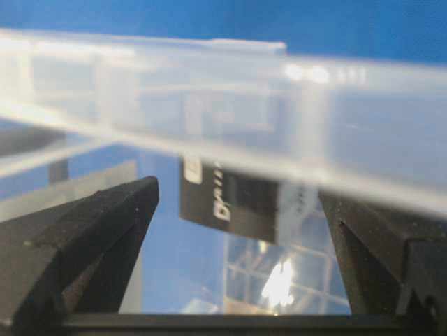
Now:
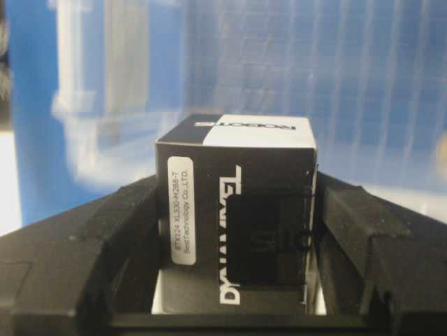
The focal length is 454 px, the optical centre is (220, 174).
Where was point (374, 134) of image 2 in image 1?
out of view
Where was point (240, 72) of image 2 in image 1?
[326, 255]
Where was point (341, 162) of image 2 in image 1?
out of view
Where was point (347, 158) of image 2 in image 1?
out of view
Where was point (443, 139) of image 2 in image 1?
out of view
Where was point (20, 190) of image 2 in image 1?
out of view
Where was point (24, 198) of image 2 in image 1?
out of view
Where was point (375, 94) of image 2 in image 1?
out of view
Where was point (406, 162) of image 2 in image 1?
out of view
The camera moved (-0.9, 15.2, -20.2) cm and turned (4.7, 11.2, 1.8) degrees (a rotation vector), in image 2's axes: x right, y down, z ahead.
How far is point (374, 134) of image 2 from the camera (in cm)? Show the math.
In image 1: out of view, so can't triangulate
Estimated depth ≈ 40.1 cm
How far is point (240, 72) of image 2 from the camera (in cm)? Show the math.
In image 1: (326, 255)
Lens distortion: small
With the camera's turn undone = (326, 255) rotated by (-4.7, -11.2, -1.8) degrees = (239, 290)
Disparity in y = 290 - 72 = 218 px
Pixels from centre = 290 - 174 = 116 px
Depth = (focal length · move down - pixels from centre · move ahead) / disparity = (454 · 15.2 - 116 · (-20.2)) / 218 = (6900.8 - (-2343.2)) / 218 = 9244 / 218 = 42.4 cm
